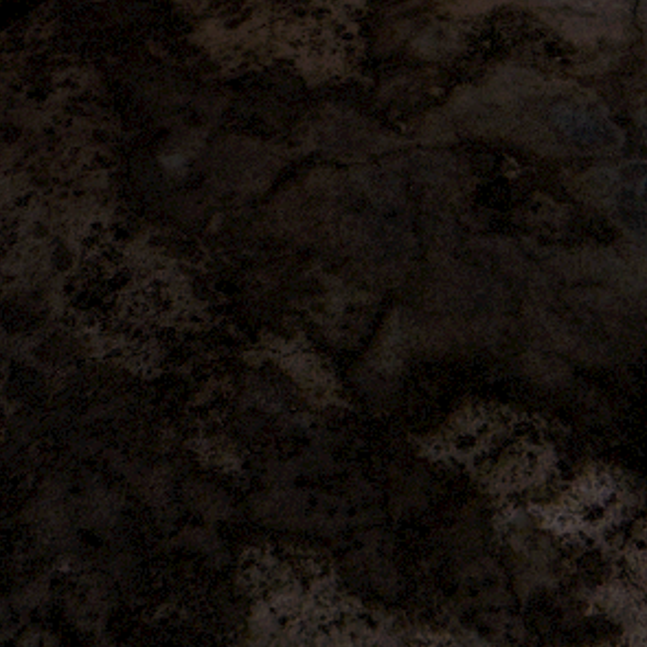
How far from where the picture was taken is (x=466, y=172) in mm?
1898

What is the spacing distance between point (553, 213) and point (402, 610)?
101 cm

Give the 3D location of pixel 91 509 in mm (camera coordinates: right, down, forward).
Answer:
(-490, 390, 1403)

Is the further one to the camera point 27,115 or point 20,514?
point 27,115

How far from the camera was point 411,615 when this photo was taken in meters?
1.33

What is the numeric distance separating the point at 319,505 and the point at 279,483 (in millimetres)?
90

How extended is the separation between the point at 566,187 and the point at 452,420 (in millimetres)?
711

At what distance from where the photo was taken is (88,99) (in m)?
2.07

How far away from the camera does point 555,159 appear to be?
192 centimetres

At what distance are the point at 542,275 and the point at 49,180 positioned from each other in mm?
1312

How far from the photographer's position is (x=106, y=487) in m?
1.43

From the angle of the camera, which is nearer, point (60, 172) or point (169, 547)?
point (169, 547)

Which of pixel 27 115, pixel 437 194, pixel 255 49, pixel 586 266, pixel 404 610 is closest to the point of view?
pixel 404 610

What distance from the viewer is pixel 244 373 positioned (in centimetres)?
158

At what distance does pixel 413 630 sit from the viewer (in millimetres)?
1313

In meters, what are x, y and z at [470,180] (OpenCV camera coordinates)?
(0.35, -0.36, 1.88)

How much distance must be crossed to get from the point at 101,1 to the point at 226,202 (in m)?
1.07

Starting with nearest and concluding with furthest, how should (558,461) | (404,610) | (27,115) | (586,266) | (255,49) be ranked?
(404,610)
(558,461)
(586,266)
(27,115)
(255,49)

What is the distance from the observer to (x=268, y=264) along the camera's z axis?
174 cm

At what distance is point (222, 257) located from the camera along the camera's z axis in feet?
5.74

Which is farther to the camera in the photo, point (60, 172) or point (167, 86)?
point (167, 86)

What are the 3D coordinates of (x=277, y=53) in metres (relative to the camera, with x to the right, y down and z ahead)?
(-0.16, -0.83, 2.16)

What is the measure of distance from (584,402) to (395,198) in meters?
0.66
